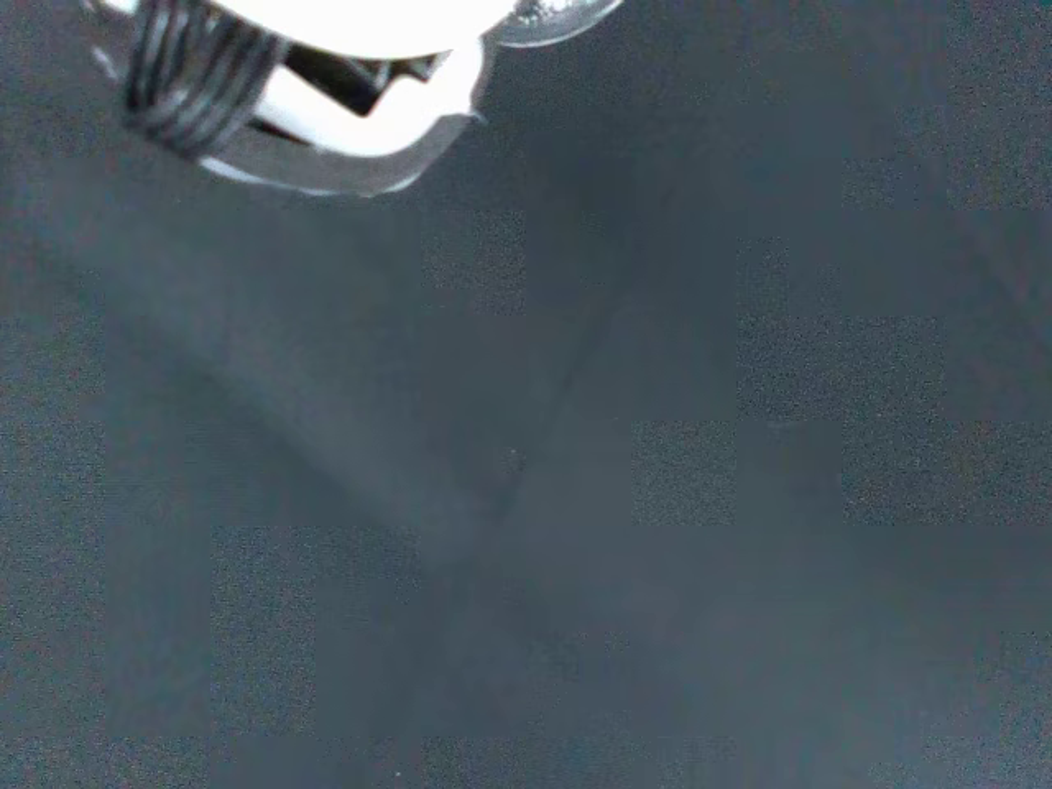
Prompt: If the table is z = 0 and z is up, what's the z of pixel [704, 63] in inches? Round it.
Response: 0

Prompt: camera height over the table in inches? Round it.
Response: 12

